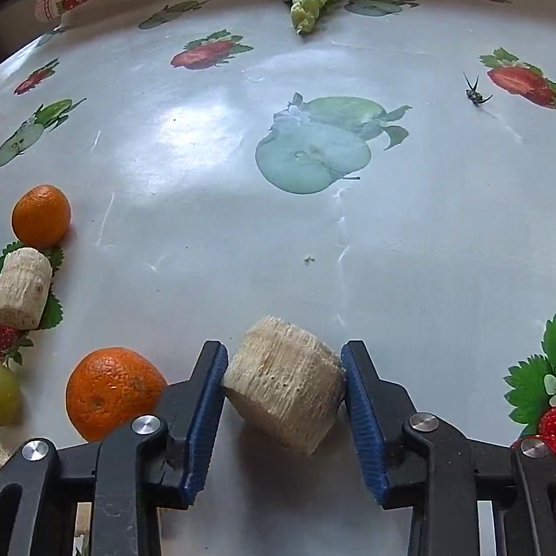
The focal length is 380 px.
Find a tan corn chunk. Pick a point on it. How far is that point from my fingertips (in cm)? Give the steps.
Where the fingertips would meet: pixel (284, 359), depth ≈ 12.9 cm
Tan corn chunk: pixel (283, 379), depth ≈ 10.2 cm
Ahead = object depth - fingertip depth = 10.2 - 12.9 = -2.7 cm
Right of the fingertips ≈ -0.1 cm
Down from the fingertips ≈ -0.2 cm
Total distance = sqrt(ahead^2 + right^2 + down^2) = sqrt((-2.7)^2 + (-0.1)^2 + (-0.2)^2) = 2.7 cm
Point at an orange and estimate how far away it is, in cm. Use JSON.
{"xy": [114, 385], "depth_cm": 10.4}
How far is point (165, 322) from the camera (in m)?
0.147
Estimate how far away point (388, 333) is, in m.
0.132
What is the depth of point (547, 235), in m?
0.145
